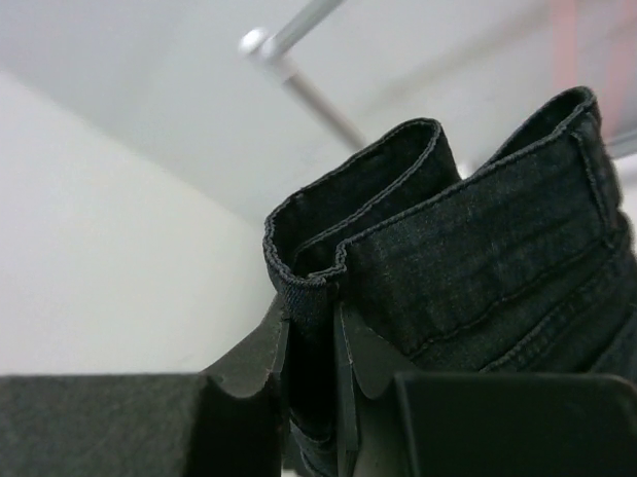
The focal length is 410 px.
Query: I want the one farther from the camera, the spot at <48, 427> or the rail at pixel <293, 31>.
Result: Probably the rail at pixel <293, 31>.
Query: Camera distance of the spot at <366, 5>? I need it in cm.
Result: Maybe 56.0 centimeters.
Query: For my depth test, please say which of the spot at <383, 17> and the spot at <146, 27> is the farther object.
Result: Looks like the spot at <146, 27>.
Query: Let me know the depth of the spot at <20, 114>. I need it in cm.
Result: Roughly 85.9 centimeters from the viewpoint.
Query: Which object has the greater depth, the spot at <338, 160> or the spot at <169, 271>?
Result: The spot at <169, 271> is further.
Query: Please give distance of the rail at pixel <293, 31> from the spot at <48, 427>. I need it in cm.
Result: About 44.8 centimeters apart.
